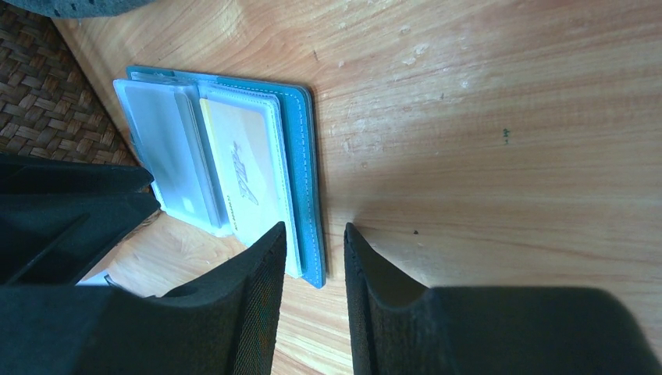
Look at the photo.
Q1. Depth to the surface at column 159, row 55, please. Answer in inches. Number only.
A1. 7.5

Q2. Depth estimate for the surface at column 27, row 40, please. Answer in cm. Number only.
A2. 26.2

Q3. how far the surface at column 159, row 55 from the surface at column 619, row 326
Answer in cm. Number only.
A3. 22.1

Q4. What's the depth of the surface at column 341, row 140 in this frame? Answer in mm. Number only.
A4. 131

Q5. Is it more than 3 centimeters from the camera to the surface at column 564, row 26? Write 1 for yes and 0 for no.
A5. 1

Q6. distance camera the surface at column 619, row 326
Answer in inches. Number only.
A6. 1.2

